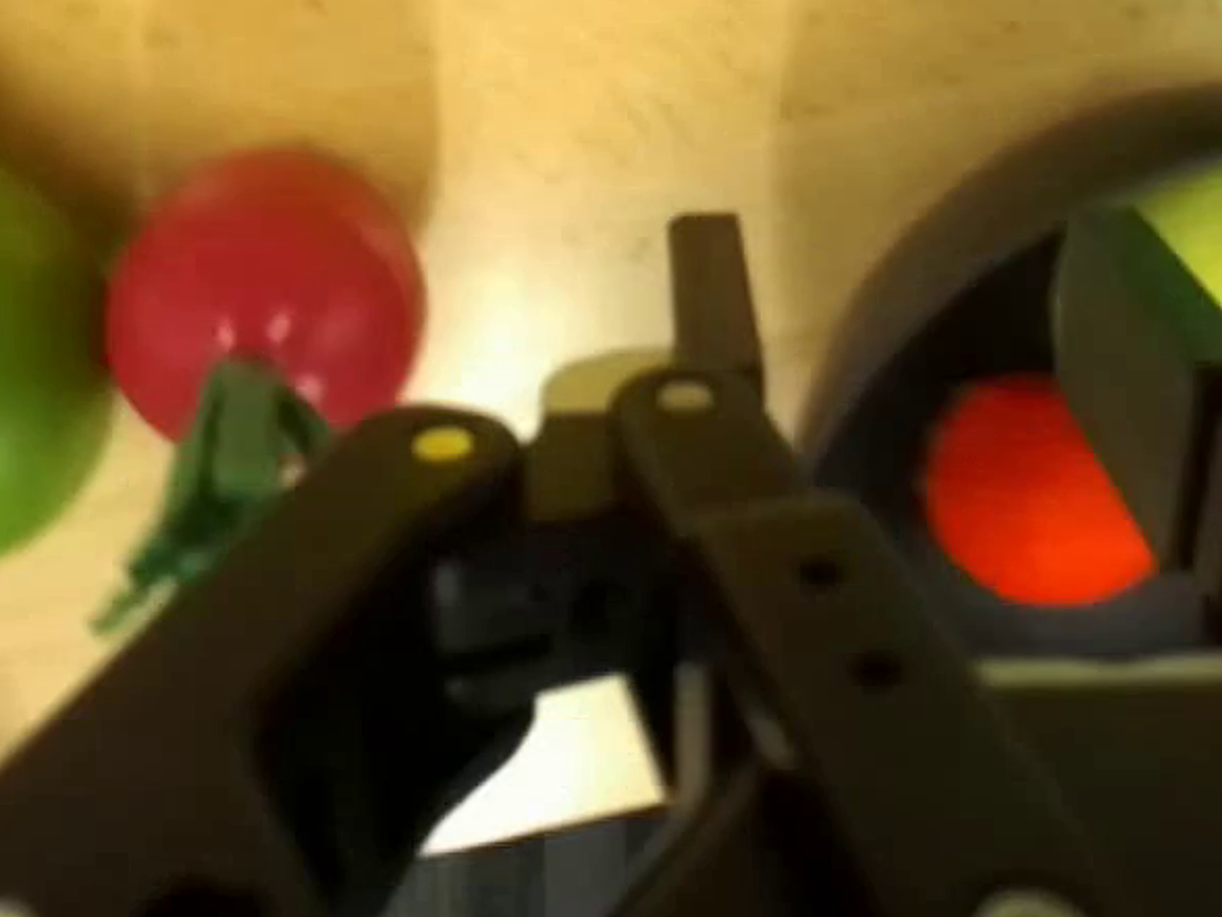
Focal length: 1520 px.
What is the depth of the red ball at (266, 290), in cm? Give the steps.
True span ≈ 4.8 cm
Opposite edges: (110, 302), (422, 279)
Span in pixels = √((422 - 110)² + (302 - 279)²) = 313 px
Distance = focal length · true span / span in pixels = 1520 · 4.8 / 313 = 23.3 cm
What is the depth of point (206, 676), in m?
0.093
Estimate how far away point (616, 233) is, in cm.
28.6
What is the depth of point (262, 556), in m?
0.105
